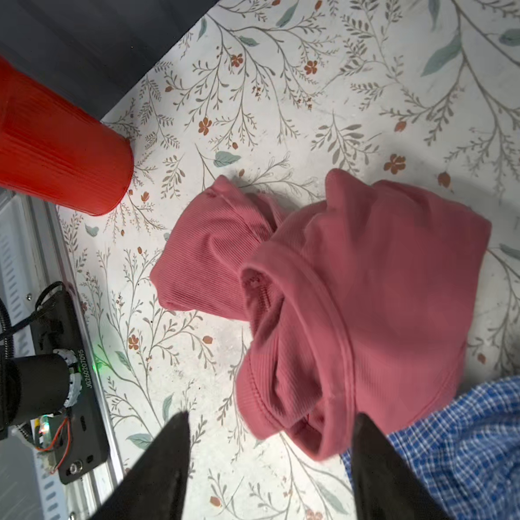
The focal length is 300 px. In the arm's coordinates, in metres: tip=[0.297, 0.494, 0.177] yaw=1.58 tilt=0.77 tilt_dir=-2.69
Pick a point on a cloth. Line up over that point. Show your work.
Cloth: at (355, 290)
Spot straight below the gripper: (316, 390)
Error right in the image ≈ 0.022 m
Error up in the image ≈ 0.046 m
Image right, in the arm's axes = (cos(yaw), sin(yaw)) = (cos(1.58), sin(1.58)) = (-0.009, 1.000)
Image up, in the arm's axes = (-sin(yaw), cos(yaw)) = (-1.000, -0.009)
Move = error right × image right + error up × image up = 0.022 × (-0.009, 1.000) + 0.046 × (-1.000, -0.009) = (-0.046, 0.022) m
Goal = tip + move = (0.297, 0.494) + (-0.046, 0.022) = (0.251, 0.516) m
Length of the move = √((-0.046)² + 0.022²) = 0.051 m
Lined up to begin with (within 0.02 m)? 0.051 ≥ 0.02, so no
